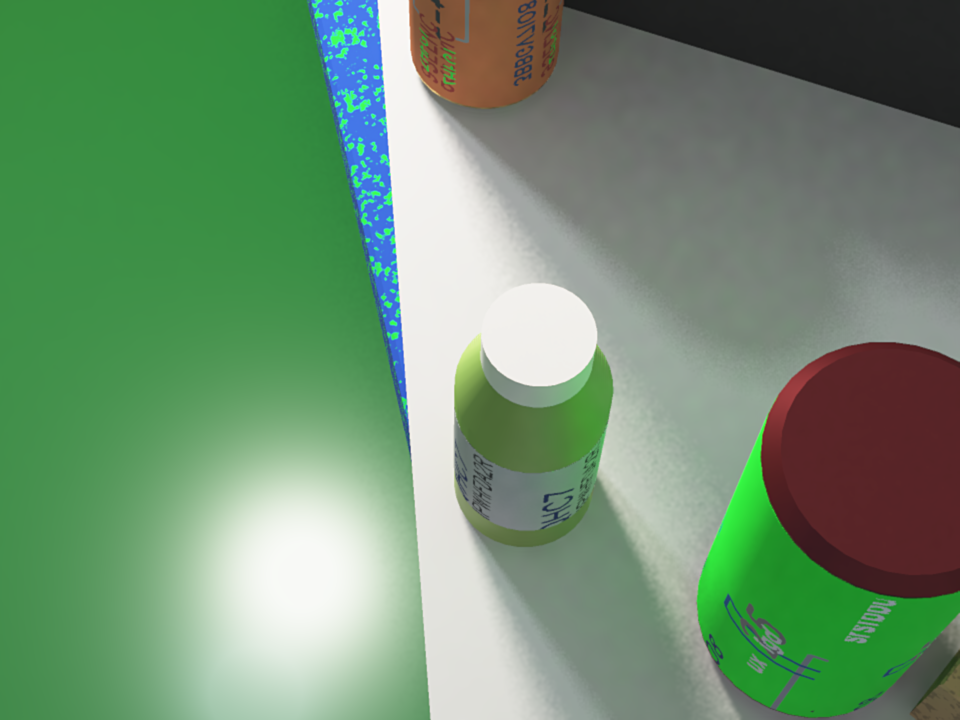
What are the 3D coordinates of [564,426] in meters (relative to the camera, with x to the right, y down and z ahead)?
(0.023, 0.018, 0.433)

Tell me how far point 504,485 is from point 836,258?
0.528 feet

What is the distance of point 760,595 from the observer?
417 millimetres

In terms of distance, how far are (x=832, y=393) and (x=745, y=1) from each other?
0.692 feet

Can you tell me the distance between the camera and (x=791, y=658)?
0.43 metres

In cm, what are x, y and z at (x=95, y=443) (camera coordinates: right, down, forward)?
(-33.0, 7.2, 139.3)

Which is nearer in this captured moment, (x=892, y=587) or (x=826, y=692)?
(x=892, y=587)

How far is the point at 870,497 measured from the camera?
37.9 centimetres

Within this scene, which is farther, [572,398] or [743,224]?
[743,224]

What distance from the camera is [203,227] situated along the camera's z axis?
149.0 cm

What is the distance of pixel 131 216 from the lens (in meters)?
1.49

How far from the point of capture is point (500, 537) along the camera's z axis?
497 millimetres

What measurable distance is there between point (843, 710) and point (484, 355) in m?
0.15

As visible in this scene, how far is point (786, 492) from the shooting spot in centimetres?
38.0

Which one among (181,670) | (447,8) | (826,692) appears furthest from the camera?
(181,670)

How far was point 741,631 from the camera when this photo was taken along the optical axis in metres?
0.45

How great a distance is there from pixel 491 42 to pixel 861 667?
9.27 inches

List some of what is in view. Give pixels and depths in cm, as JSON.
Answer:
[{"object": "can", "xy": [840, 533], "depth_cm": 37.5}]
